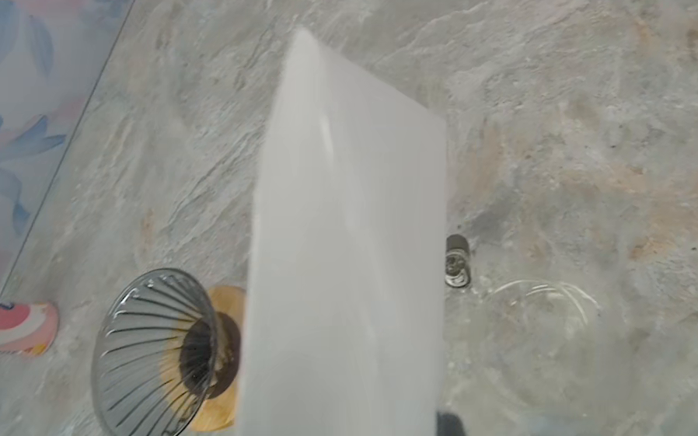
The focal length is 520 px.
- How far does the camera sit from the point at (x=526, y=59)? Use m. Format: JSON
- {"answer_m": 0.469}
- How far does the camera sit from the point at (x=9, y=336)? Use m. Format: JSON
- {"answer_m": 0.647}
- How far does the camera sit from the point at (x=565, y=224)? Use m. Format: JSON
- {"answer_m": 0.423}
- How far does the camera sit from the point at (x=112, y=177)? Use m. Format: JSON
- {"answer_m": 0.712}
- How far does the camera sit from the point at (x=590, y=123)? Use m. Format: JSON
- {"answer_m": 0.428}
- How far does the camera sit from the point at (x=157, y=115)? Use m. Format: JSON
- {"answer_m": 0.702}
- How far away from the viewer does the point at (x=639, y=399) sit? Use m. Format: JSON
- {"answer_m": 0.373}
